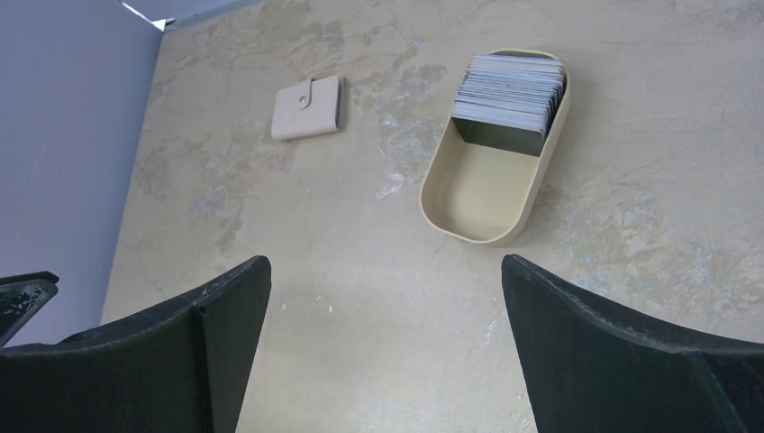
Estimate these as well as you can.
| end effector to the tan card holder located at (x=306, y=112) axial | 355 millimeters |
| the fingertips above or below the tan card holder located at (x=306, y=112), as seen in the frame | below |
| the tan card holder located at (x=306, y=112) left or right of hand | left |
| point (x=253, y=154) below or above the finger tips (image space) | above |
